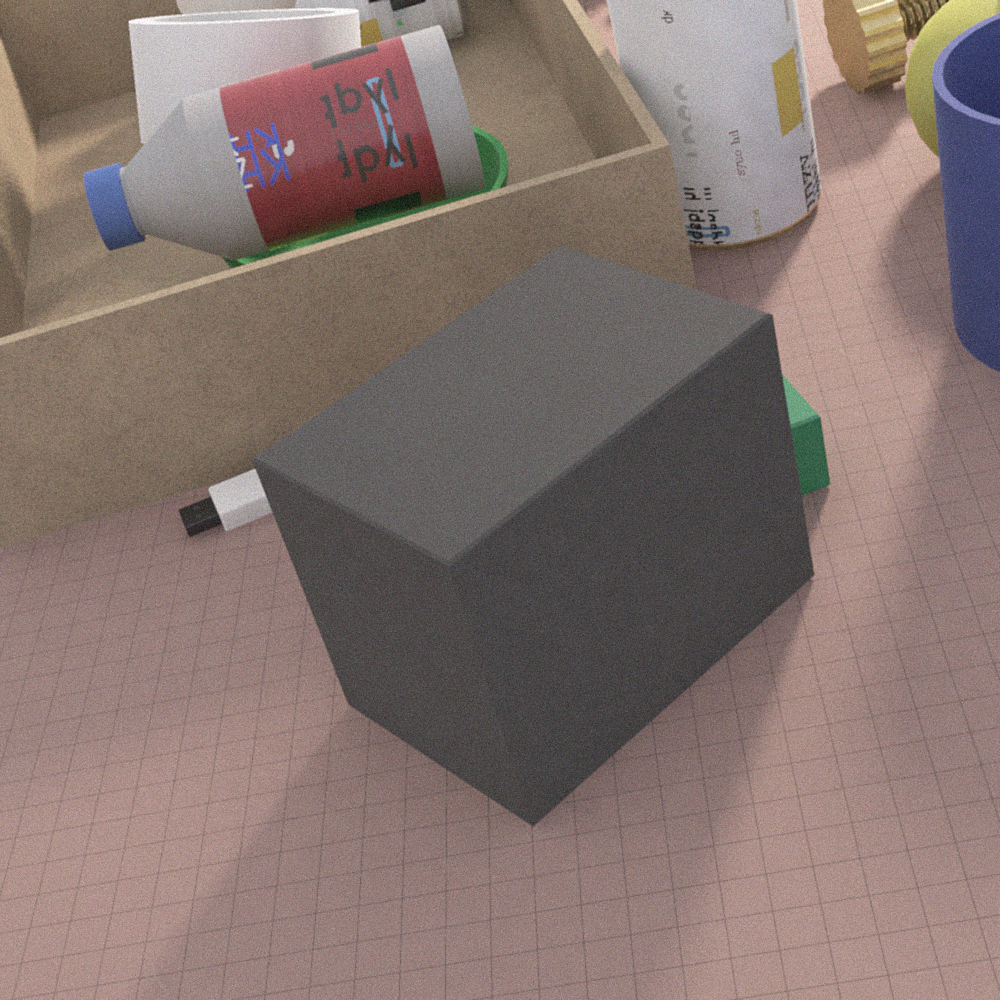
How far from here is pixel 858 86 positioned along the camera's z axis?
28.55 inches

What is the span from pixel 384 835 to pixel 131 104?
54.9 cm

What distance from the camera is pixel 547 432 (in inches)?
16.92

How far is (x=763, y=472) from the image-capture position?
0.469 m

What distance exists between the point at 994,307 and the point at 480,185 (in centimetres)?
20.0

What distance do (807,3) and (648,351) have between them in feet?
1.398

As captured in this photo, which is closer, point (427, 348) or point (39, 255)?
point (427, 348)

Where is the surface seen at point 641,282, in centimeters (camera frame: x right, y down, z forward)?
(3.8, -5.9, 47.5)

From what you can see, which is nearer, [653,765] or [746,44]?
[653,765]

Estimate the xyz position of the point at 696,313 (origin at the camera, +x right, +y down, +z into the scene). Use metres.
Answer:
(0.051, -0.049, 0.457)

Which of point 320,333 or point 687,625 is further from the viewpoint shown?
point 320,333

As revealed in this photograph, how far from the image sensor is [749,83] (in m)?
0.613

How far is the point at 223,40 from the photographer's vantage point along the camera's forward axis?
678 millimetres

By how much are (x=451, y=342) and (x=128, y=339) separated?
0.488 feet

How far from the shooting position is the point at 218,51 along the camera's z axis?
67.9 centimetres

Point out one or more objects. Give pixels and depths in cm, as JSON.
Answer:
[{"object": "bottle", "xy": [298, 153], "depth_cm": 62.2}, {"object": "plug", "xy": [227, 505], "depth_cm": 58.4}]

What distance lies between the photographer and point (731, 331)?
44.6 centimetres

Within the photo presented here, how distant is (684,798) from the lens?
448 millimetres
